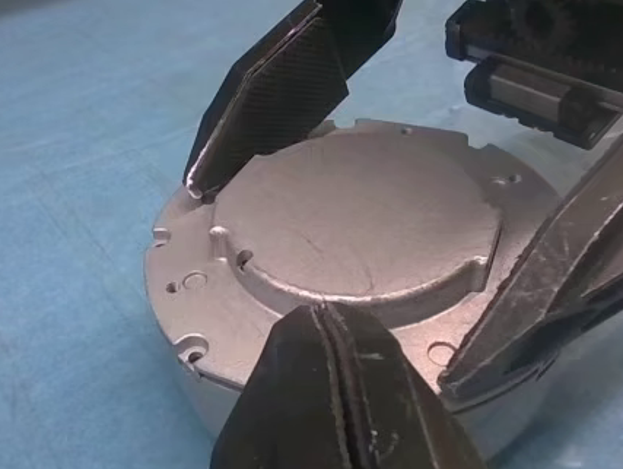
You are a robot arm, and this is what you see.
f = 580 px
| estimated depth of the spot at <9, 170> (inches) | 9.3 |
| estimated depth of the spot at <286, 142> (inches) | 5.6 |
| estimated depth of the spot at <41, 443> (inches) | 5.3 |
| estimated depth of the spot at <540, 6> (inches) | 5.1 |
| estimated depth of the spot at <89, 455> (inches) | 5.2 |
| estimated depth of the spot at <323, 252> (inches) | 4.5 |
